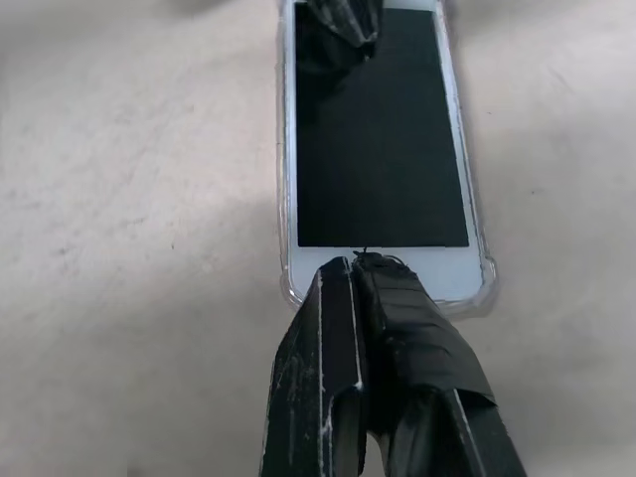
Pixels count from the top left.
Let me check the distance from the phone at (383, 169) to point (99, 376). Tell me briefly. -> About 4.0 inches apart.
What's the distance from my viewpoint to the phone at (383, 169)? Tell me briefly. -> 4.7 inches, roughly.
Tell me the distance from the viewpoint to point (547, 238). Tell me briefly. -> Estimated at 4.6 inches.
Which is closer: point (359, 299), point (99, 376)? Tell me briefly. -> Going with point (359, 299).
